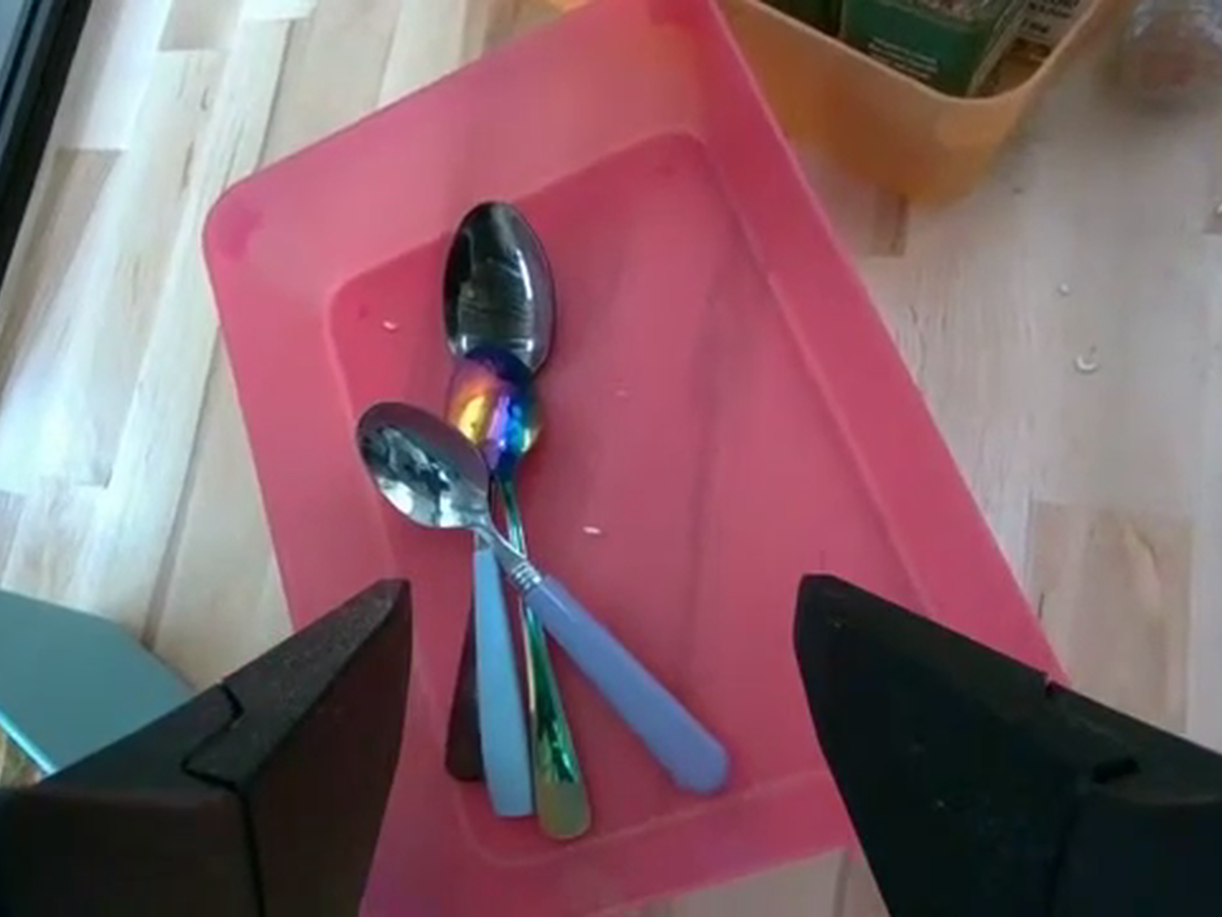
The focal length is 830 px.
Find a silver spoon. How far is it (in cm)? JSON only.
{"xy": [428, 469], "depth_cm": 27.7}
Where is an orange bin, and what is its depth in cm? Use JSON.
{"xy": [910, 136], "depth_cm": 25.0}
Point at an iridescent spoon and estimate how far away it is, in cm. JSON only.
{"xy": [497, 416], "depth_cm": 29.3}
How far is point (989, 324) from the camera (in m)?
0.272
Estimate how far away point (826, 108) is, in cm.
27.0
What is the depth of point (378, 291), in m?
0.339
